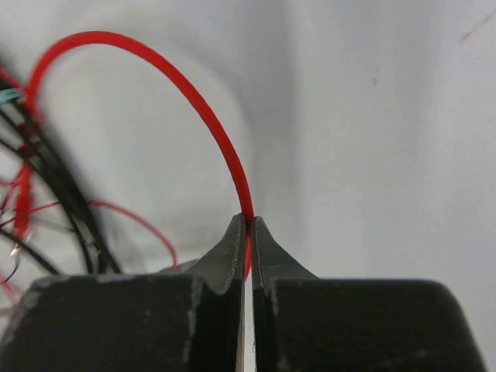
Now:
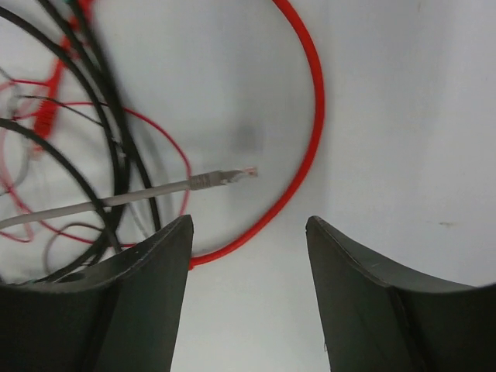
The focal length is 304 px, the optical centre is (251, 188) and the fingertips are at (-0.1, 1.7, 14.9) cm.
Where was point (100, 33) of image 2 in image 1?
[55, 131]
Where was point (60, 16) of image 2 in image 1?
[13, 123]
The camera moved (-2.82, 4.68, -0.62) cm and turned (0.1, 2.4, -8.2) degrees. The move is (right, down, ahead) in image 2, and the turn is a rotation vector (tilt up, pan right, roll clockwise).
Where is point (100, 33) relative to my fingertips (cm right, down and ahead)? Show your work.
Match in image 1: (55, 131)
Lens distortion: small
Corrected for the turn = (55, 131) rotated by (-0.1, -2.4, 8.2) degrees = (47, 101)
Parallax in y = 101 − 33 = 68 px
Pixels from centre = 101 − 188 = -87 px
Depth = (focal length × move down − pixels from centre × move ahead) / parallax = (304 × 4.68 − (-87) × (-0.62)) / 68 = (1422.72 − 53.94) / 68 = 1368.78 / 68 = 20.1 cm
Right of the camera ≈ -10.1 cm
Down from the camera ≈ -10.4 cm
Offset = (right, down, depth) − fingertips = (-10.1, -10.4, 20.1) − (-0.1, 1.7, 14.9) = (-10.0, -12.1, 5.2) cm
Between the fingers? no
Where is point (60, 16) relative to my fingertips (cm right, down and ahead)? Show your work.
Match in image 1: (13, 123)
Lens distortion: small
Corrected for the turn = (13, 123) rotated by (-0.1, -2.4, 8.2) degrees = (4, 86)
Parallax in y = 86 − 16 = 70 px
Pixels from centre = 86 − 188 = -102 px
Depth = (focal length × move down − pixels from centre × move ahead) / parallax = (304 × 4.68 − (-102) × (-0.62)) / 70 = (1422.72 − 63.24) / 70 = 1359.48 / 70 = 19.4 cm
Right of the camera ≈ -12.3 cm
Down from the camera ≈ -11.1 cm
Offset = (right, down, depth) − fingertips = (-12.3, -11.1, 19.4) − (-0.1, 1.7, 14.9) = (-12.2, -12.8, 4.5) cm
Between the fingers? no
